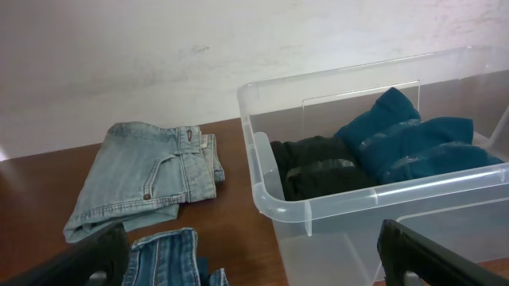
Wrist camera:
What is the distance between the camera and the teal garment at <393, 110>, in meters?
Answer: 0.356 meters
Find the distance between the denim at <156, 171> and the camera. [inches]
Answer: 15.4 inches
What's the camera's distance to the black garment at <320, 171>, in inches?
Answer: 12.3 inches
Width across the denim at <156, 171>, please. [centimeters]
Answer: 19.9 centimeters
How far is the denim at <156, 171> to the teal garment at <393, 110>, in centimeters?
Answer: 35.5 centimeters
